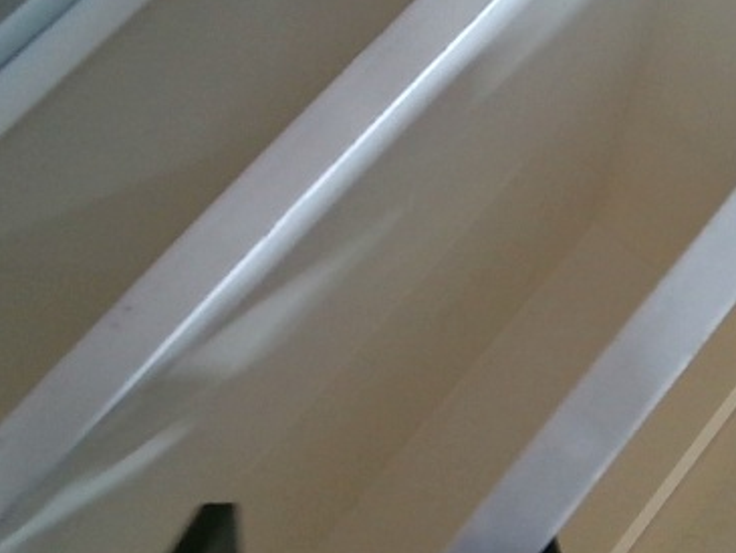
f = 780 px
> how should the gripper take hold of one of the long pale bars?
line the jaws up with the bar's diagonal direction and close them gently across its narrow width.
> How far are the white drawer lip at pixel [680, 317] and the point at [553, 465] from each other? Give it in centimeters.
3.3 centimeters
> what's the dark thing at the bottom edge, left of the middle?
it's a blurry black tip, probably part of the gripper.
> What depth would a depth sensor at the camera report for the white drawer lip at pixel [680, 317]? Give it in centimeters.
12.9 centimeters
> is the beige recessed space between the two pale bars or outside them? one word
between
